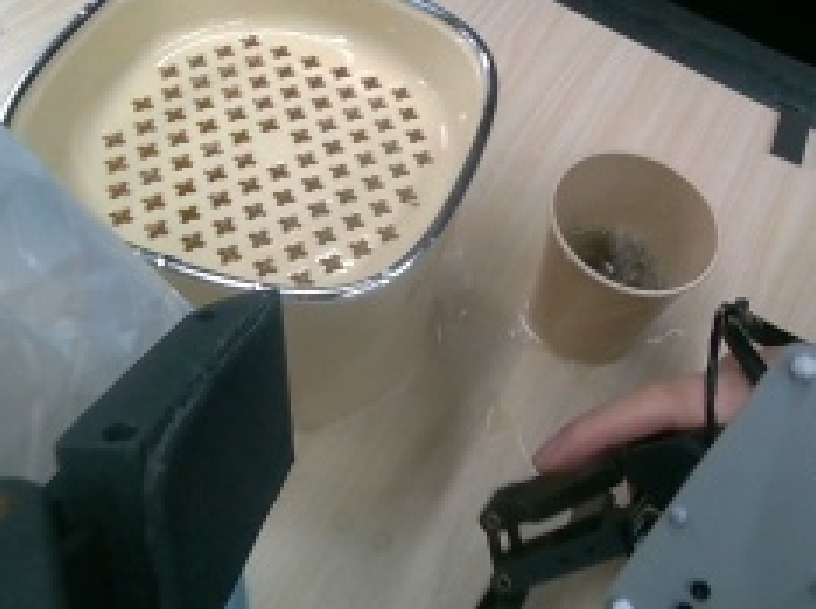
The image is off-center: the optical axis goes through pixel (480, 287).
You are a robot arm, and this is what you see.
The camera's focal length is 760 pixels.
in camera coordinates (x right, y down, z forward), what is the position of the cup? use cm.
(7.1, -2.9, 35.6)
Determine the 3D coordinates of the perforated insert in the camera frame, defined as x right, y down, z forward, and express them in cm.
(-7.3, -4.0, 26.7)
